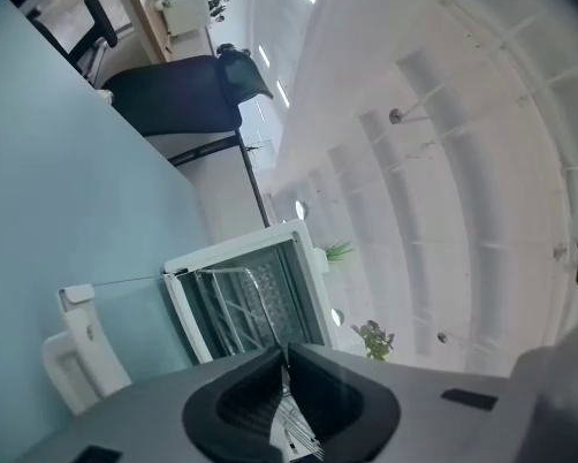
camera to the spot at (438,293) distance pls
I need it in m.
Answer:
2.49
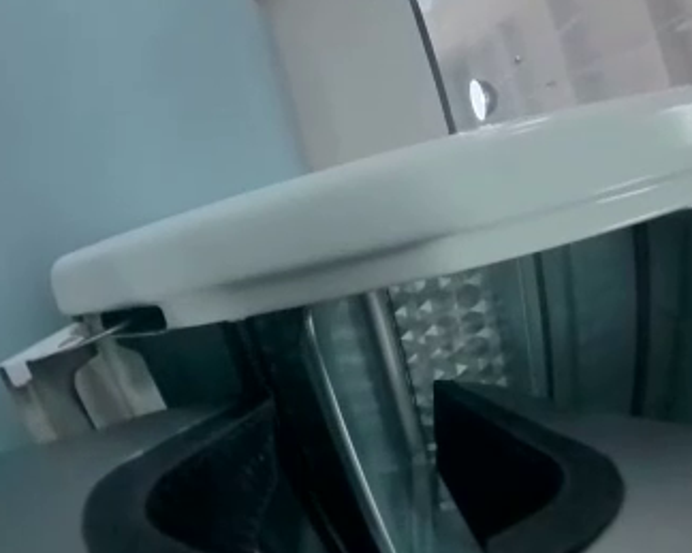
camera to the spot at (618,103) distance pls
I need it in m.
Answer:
0.05
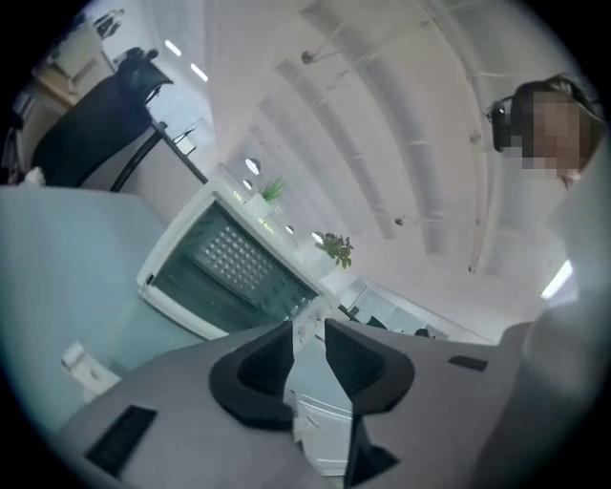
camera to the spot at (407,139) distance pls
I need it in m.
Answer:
1.75
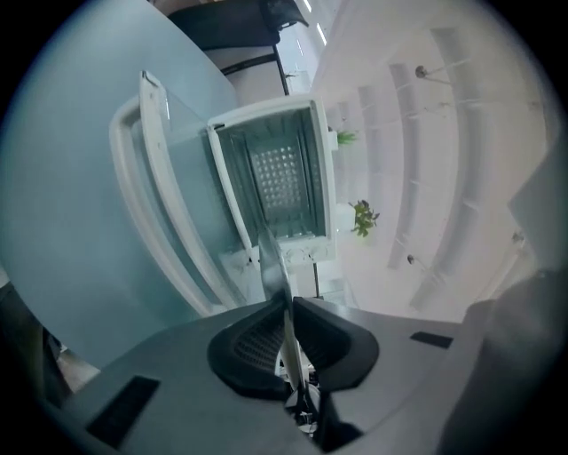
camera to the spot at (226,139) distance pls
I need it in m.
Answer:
0.27
